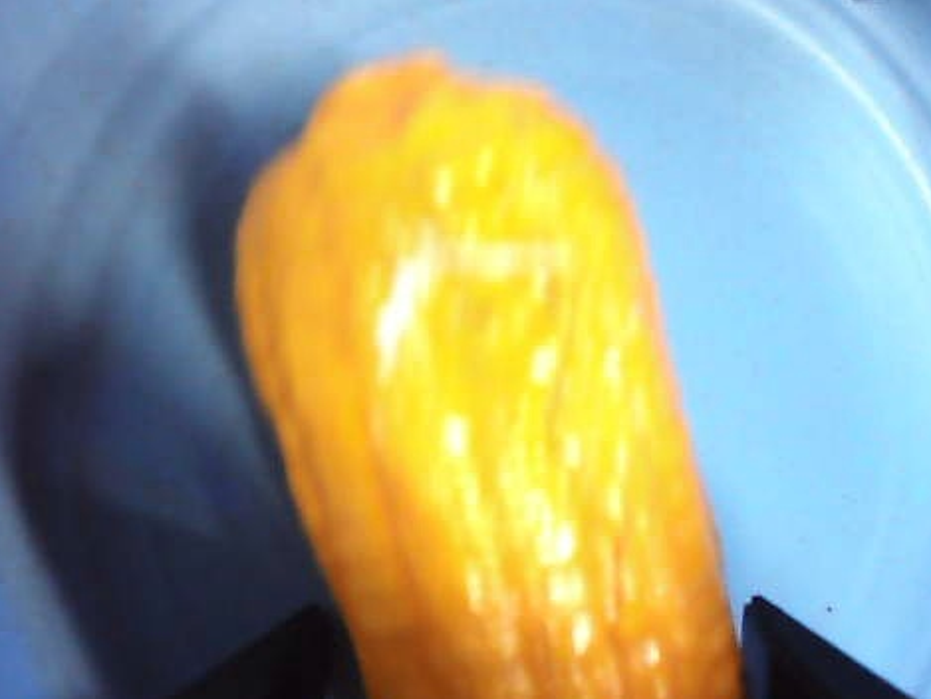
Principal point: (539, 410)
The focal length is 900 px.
From the gripper camera's point of view, where exactly is the corn? Please answer with x, y, z in meters using the axes x right, y down, z forward. -0.003, 0.012, 0.089
